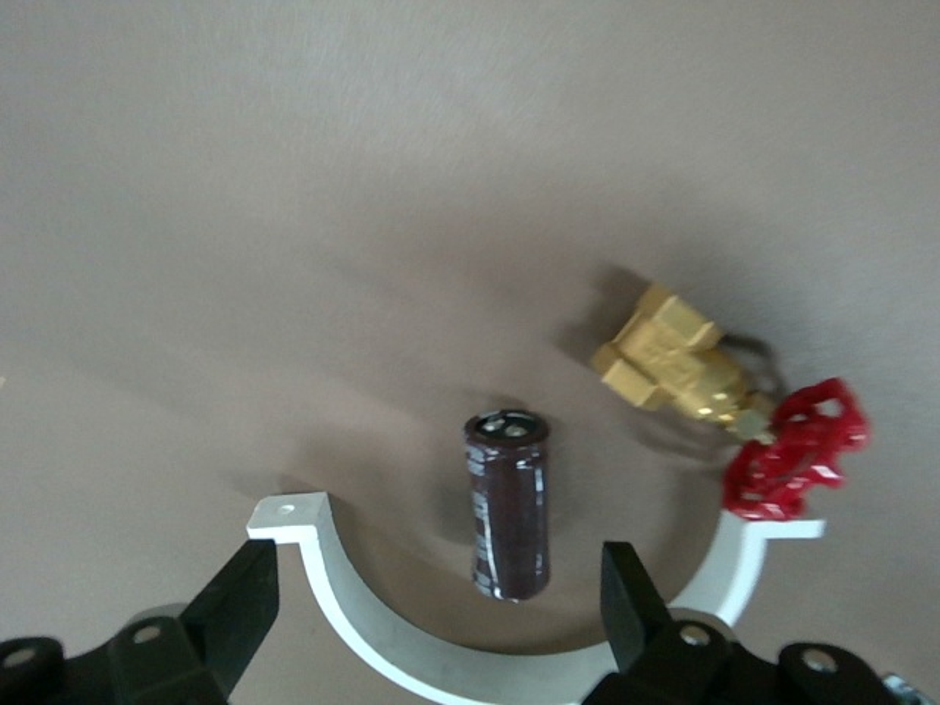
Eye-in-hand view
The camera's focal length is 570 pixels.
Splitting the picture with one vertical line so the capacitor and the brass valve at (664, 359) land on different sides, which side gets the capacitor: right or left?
Left

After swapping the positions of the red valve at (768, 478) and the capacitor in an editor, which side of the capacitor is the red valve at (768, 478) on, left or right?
Left

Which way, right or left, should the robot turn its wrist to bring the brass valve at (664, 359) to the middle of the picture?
Right

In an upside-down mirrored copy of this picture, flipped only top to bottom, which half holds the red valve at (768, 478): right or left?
Right

